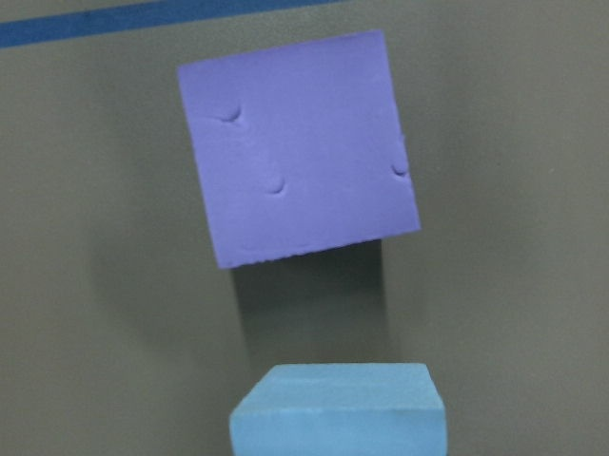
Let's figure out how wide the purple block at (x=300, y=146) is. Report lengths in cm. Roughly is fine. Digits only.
6
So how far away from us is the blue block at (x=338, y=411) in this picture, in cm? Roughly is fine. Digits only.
12
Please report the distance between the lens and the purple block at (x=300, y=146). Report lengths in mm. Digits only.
128
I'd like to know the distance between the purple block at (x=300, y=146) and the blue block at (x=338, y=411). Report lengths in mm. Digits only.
74
